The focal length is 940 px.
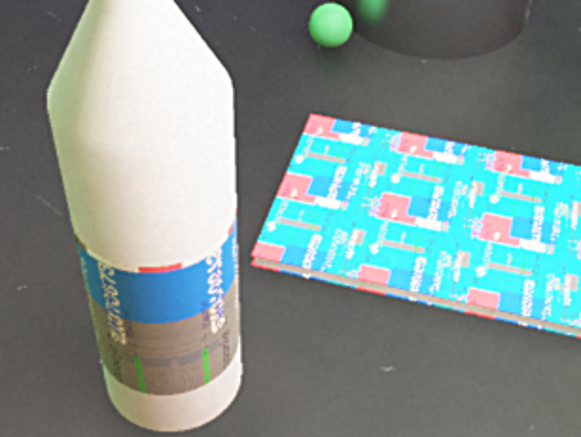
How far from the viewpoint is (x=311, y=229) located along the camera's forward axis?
703 mm

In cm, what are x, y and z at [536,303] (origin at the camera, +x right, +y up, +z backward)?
(17.4, -6.0, -65.5)

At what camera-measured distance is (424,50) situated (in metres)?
0.87

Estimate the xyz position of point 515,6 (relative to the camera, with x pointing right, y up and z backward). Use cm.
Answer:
(20.9, 19.6, -86.6)

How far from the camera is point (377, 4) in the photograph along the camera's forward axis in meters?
0.86

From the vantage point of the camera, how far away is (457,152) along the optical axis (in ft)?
2.52

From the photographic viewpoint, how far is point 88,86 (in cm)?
42.2

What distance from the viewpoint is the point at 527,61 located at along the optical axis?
0.88 metres

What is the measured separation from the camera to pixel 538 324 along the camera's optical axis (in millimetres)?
652

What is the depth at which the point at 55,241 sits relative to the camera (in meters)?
0.70

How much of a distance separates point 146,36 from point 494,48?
1.791ft

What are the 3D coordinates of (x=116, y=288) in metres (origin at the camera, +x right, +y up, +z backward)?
(-0.092, -0.037, -0.498)

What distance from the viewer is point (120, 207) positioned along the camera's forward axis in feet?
1.48
